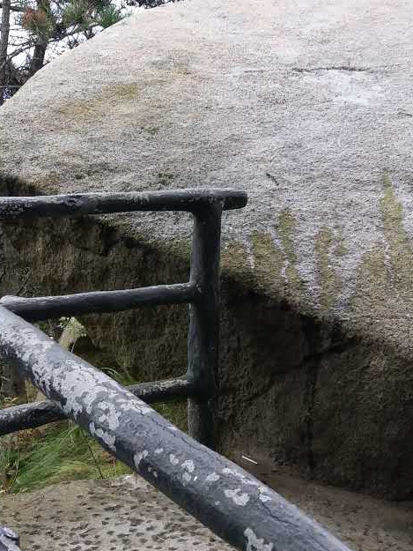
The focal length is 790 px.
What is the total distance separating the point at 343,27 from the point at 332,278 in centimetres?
178

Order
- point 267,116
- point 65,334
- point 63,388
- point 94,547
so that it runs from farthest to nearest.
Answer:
point 65,334, point 267,116, point 94,547, point 63,388

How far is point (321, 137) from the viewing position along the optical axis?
2862mm

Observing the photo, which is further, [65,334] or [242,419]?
[65,334]

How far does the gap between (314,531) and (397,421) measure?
1.78 metres

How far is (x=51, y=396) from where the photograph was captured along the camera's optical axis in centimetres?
76

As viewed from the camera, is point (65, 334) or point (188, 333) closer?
point (188, 333)

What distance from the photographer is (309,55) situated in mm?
3416

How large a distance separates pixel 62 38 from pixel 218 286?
8144 millimetres

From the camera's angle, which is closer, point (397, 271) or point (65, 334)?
point (397, 271)

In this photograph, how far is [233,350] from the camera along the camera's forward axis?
2511mm

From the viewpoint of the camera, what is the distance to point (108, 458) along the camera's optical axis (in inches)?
115

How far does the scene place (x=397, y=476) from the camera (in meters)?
2.36

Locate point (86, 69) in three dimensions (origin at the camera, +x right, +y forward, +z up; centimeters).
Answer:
(-50, 324, 85)

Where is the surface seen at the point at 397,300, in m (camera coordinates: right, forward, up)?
(0.54, 2.29, -0.07)

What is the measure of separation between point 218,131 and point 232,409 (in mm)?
1003

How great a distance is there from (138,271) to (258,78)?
1.07 metres

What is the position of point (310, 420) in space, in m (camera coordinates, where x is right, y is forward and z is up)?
(0.32, 2.46, -0.44)

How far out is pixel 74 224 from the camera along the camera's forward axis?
2708 mm

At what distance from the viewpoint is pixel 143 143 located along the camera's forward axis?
9.24 ft

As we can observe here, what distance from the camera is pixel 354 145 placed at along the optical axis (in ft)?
9.26

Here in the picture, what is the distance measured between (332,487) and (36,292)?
1368 millimetres

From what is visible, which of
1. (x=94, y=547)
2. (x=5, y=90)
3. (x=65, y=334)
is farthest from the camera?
(x=5, y=90)
